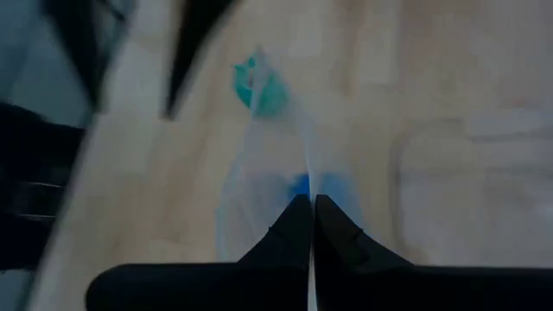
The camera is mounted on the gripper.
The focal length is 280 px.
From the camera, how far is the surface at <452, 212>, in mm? ~253 mm
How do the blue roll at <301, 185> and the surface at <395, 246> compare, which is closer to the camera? the surface at <395, 246>
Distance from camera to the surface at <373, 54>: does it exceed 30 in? no
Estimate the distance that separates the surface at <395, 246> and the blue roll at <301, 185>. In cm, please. ~11 cm
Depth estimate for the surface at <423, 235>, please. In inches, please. ~10 in
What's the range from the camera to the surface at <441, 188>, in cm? ~26 cm
